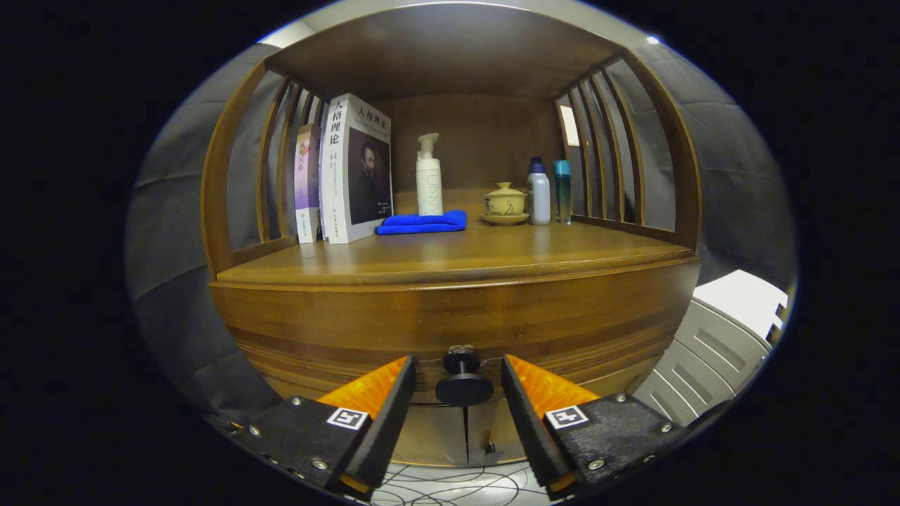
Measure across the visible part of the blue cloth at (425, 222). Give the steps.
Actual size: about 13.3 cm
Edges: (379, 226), (466, 219)
Size in pixels = sqrt((466 - 379)^2 + (226 - 219)^2) = 87 px
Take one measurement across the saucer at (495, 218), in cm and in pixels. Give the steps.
Actual size: about 7.5 cm
Edges: (482, 219), (527, 219)
Size in pixels = 527 - 482 = 45 px
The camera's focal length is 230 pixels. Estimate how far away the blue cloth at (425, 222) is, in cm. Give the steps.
Depth = focal length * actual size / size in pixels = 230 * 13.3 / 87 = 35.2 cm
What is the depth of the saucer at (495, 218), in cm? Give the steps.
Depth = focal length * actual size / size in pixels = 230 * 7.5 / 45 = 38.3 cm
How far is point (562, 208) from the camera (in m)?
0.38
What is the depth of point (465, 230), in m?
0.33
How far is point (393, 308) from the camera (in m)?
0.14
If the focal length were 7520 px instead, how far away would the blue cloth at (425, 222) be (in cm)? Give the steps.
Depth = focal length * actual size / size in pixels = 7520 * 13.3 / 87 = 1149.6 cm
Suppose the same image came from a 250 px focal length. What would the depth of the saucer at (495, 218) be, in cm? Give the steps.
Depth = focal length * actual size / size in pixels = 250 * 7.5 / 45 = 41.7 cm
